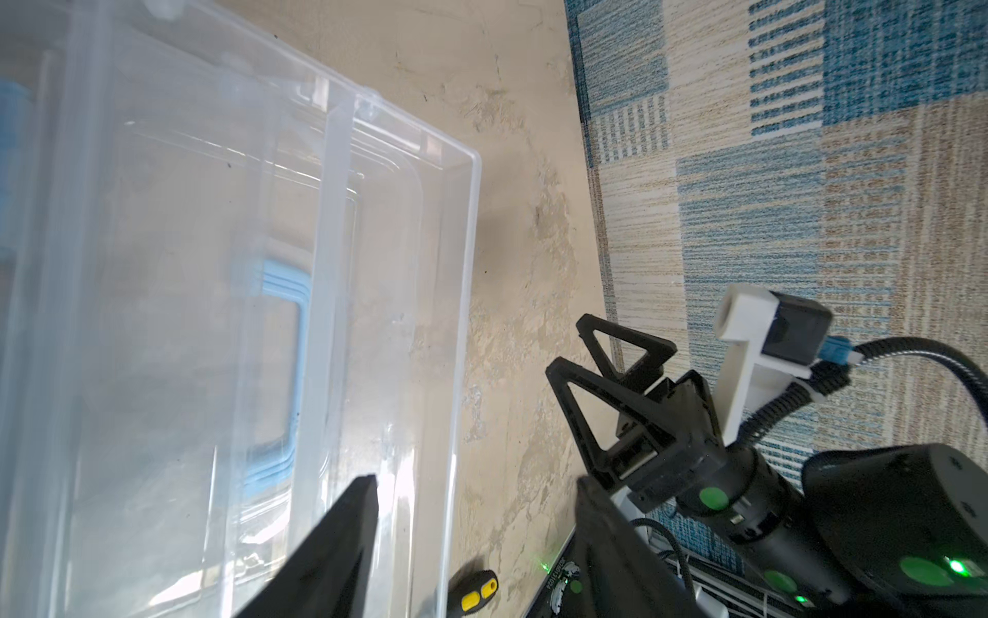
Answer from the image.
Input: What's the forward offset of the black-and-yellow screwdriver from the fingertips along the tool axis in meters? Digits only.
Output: 0.114
